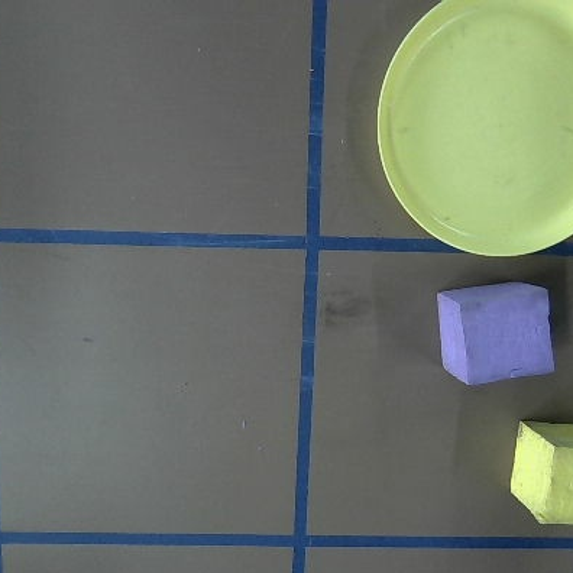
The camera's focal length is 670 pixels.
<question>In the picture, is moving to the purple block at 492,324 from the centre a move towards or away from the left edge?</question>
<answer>Away from</answer>
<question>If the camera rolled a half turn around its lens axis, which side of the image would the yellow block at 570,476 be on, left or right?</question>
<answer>Left</answer>
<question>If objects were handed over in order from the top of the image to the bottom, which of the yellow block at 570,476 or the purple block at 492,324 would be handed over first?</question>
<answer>The purple block</answer>
